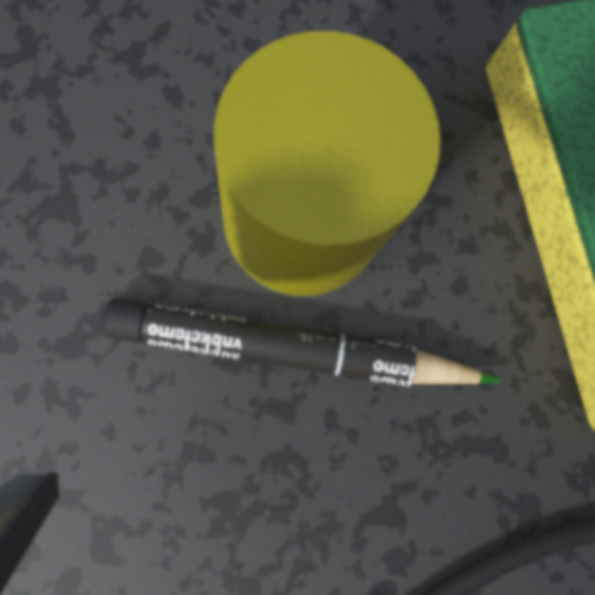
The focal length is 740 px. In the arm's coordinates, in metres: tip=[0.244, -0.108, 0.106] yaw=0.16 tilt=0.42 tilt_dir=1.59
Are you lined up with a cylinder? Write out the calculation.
Cylinder: at (321, 158)
Where the gripper would land: (318, 461)
Error right in the image ≈ -0.005 m
Error up in the image ≈ 0.061 m
Image right, in the arm's axes = (cos(yaw), sin(yaw)) = (cos(0.16), sin(0.16)) = (0.987, 0.159)
Image up, in the arm's axes = (-sin(yaw), cos(yaw)) = (-0.159, 0.987)
Move = error right × image right + error up × image up = -0.005 × (0.987, 0.159) + 0.061 × (-0.159, 0.987) = (-0.015, 0.059) m
New position = tip + move = (0.244, -0.108) + (-0.015, 0.059) = (0.229, -0.049) m
Distance to move = √((-0.015)² + 0.059²) = 0.061 m
Lined up (within 0.02 m)? 0.061 ≥ 0.02, so no
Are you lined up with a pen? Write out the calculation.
Pen: at (280, 345)
Where the gripper would land: (318, 461)
Error right in the image ≈ -0.011 m
Error up in the image ≈ 0.029 m
Image right, in the arm's axes = (cos(yaw), sin(yaw)) = (cos(0.16), sin(0.16)) = (0.987, 0.159)
Image up, in the arm's axes = (-sin(yaw), cos(yaw)) = (-0.159, 0.987)
Move = error right × image right + error up × image up = -0.011 × (0.987, 0.159) + 0.029 × (-0.159, 0.987) = (-0.015, 0.027) m
New position = tip + move = (0.244, -0.108) + (-0.015, 0.027) = (0.229, -0.081) m
Distance to move = √((-0.015)² + 0.027²) = 0.031 m
Lined up (within 0.02 m)? 0.031 ≥ 0.02, so no
